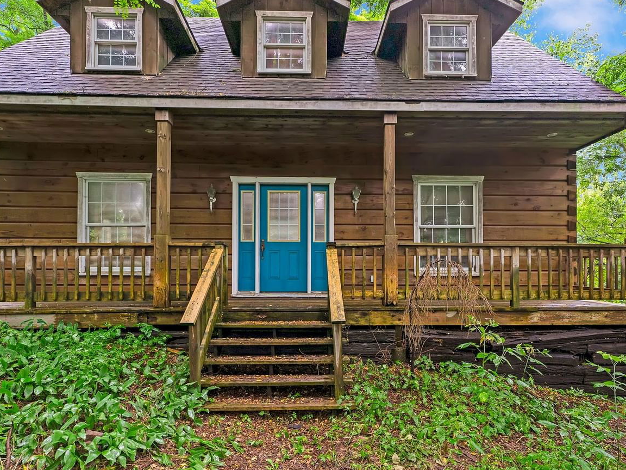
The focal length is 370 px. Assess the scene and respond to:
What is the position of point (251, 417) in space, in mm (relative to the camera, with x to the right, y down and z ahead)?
(-582, 1796, 3648)

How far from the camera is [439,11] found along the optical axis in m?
6.38

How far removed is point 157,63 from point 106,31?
106 centimetres

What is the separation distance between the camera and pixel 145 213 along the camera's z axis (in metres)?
7.00

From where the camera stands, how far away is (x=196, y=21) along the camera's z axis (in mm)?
8682

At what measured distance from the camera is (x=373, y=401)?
12.2ft

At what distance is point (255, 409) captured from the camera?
12.0 ft

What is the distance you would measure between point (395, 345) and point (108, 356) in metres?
3.40

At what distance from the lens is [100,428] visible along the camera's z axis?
124 inches

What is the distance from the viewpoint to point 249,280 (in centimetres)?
691

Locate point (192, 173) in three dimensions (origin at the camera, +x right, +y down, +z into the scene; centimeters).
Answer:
(-218, -113, 701)

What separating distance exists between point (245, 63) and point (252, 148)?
1409 mm

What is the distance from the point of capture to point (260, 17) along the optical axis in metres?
6.51

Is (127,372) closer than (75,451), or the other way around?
(75,451)

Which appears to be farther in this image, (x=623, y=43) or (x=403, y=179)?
(x=623, y=43)

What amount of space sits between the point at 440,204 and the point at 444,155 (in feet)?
3.08

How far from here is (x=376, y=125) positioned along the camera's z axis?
220 inches

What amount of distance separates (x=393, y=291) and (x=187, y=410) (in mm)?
2766

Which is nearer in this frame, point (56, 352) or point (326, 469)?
point (326, 469)

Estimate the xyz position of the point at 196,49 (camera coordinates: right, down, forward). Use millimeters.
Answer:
(-2157, -3496, 7227)

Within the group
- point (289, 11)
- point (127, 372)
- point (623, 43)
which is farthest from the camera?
point (623, 43)

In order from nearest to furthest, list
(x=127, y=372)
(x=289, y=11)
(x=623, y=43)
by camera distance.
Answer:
1. (x=127, y=372)
2. (x=289, y=11)
3. (x=623, y=43)

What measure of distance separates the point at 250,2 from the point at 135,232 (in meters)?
4.51
